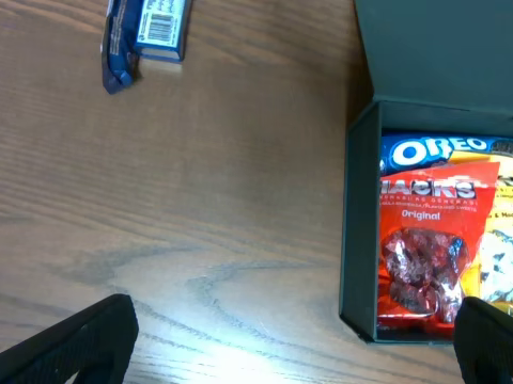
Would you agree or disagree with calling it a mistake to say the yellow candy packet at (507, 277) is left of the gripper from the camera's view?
agree

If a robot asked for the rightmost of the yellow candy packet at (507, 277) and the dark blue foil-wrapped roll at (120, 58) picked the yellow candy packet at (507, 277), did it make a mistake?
no

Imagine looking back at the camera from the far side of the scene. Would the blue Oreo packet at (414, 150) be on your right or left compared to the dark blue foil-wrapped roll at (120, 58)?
left

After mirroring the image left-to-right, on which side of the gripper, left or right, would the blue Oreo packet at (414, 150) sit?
left

